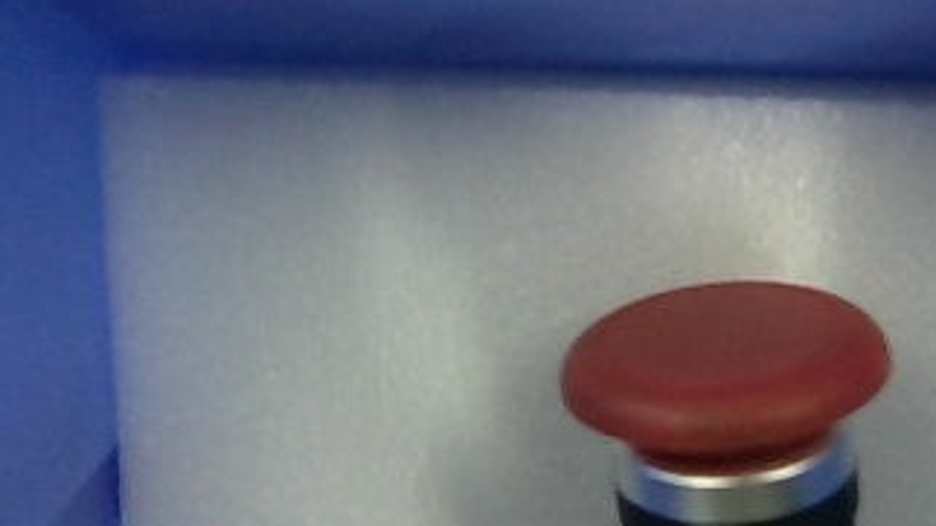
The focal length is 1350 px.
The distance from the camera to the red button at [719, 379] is 15.8 cm.
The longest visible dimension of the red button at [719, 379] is 4.0 cm.
